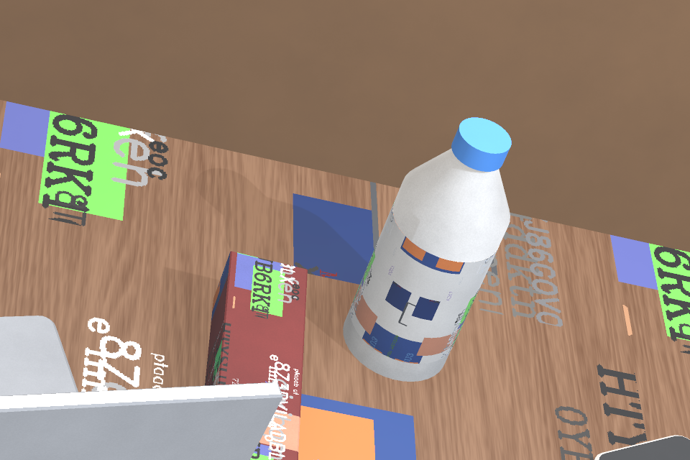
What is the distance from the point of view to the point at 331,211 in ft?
4.428

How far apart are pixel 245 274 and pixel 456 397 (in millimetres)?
146

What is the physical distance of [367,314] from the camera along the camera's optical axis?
4.063 feet

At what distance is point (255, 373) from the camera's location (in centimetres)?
115.9

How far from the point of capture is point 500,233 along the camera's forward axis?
3.927ft

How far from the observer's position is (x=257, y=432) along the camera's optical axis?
3.071 feet

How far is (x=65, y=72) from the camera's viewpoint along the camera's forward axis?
1.383 m

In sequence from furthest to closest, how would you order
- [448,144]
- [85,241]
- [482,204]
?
1. [448,144]
2. [85,241]
3. [482,204]

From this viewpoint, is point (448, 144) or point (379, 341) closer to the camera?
point (379, 341)

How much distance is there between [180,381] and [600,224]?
0.394m

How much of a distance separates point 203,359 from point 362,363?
96mm

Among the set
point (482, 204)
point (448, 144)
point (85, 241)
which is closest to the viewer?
point (482, 204)

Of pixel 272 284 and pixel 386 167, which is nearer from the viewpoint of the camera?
pixel 272 284

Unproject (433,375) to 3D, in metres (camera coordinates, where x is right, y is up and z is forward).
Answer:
(0.052, -0.085, 1.263)

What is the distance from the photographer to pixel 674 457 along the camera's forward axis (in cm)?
125.7

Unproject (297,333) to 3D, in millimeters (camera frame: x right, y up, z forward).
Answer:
(-26, -57, 1192)

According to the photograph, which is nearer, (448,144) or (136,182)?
(136,182)

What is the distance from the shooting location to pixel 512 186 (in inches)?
57.21

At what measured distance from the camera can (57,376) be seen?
3.792 ft

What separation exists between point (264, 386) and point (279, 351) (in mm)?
258

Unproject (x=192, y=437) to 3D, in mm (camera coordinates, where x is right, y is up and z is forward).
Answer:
(-65, -88, 923)

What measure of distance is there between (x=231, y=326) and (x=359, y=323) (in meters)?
0.096

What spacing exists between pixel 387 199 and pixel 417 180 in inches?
7.15
